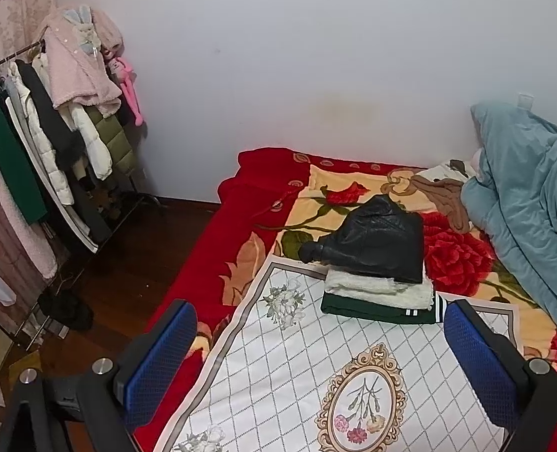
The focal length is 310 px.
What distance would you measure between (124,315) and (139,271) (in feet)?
0.936

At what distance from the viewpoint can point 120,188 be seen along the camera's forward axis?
1.988m

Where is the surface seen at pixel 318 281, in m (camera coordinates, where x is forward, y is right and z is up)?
(0.875, 0.114, -0.162)

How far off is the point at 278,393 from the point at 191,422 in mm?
223

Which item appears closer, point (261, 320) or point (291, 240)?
point (261, 320)

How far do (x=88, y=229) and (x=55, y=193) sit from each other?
0.862ft

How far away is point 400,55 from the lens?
97.5cm

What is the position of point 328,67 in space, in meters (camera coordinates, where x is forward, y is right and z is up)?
(1.119, 0.192, 0.649)

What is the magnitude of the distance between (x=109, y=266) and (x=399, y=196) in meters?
1.583

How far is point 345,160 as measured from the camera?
1.360 m

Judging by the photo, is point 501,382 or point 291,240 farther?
point 291,240

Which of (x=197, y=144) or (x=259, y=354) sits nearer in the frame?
(x=259, y=354)

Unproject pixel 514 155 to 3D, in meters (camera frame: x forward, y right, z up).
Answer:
(0.769, 0.770, 0.229)

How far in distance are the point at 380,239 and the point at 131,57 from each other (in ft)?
5.227

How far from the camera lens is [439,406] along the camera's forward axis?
0.530 metres

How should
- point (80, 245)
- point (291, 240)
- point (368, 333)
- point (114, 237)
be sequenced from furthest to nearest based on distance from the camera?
point (114, 237)
point (80, 245)
point (291, 240)
point (368, 333)

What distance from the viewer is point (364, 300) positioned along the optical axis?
0.741 meters

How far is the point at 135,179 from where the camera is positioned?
202.9cm

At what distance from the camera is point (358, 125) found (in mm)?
1242

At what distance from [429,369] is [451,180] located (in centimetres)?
79.6

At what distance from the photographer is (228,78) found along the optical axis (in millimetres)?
1308

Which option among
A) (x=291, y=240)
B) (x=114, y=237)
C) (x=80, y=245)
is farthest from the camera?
(x=114, y=237)

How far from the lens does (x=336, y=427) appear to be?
1.817 ft
